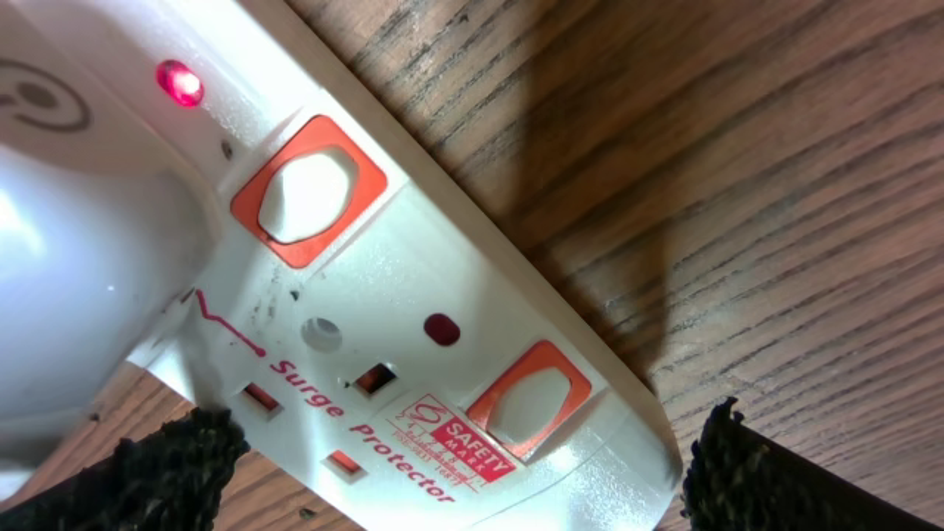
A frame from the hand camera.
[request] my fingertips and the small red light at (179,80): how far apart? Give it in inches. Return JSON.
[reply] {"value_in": 3.1}
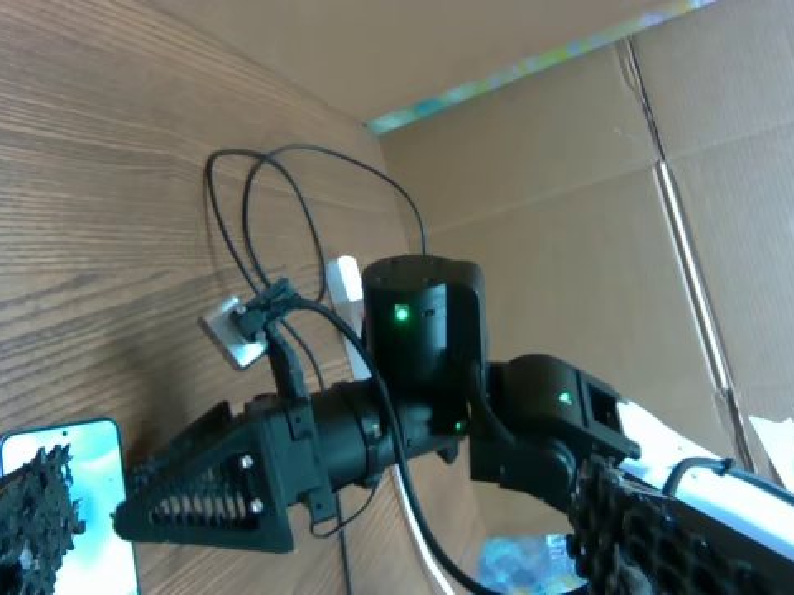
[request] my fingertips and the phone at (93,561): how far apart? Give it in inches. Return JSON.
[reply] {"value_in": 10.3}
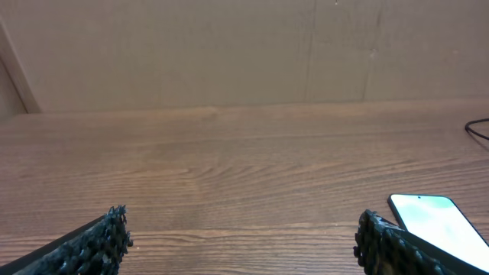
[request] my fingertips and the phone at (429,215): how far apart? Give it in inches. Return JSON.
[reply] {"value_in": 11.9}
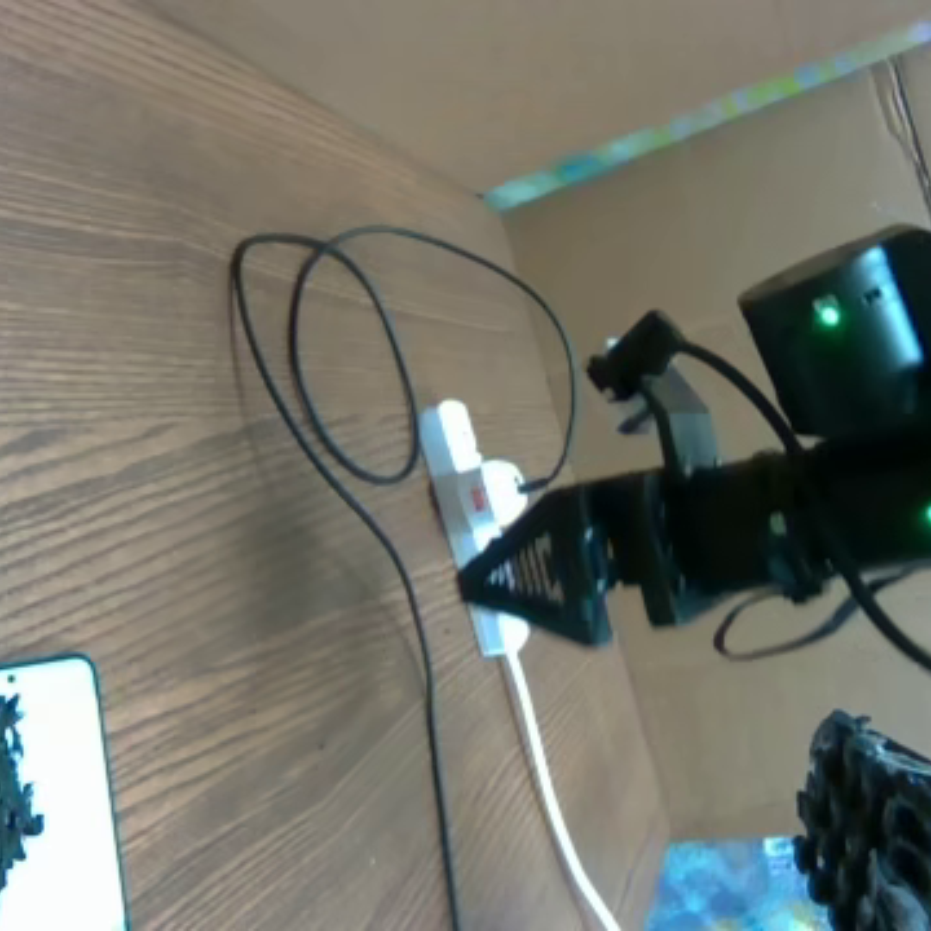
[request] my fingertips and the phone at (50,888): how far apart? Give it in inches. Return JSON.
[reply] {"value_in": 10.3}
